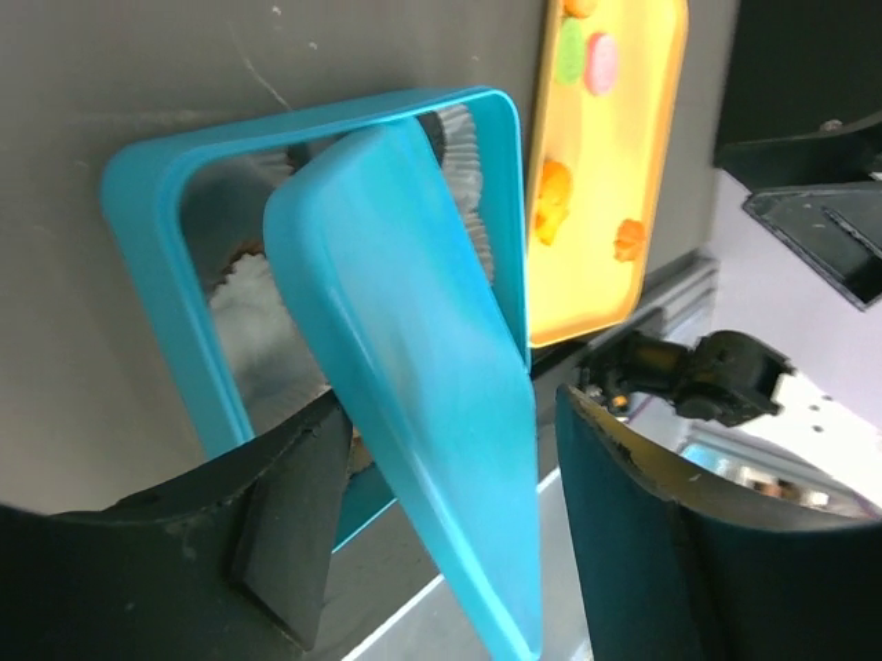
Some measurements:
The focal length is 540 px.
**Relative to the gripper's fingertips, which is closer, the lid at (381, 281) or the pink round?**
The lid.

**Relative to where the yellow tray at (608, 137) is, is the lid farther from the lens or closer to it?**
Closer.

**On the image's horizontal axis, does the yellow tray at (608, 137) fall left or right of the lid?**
Right.

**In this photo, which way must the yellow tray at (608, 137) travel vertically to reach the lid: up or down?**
Down.

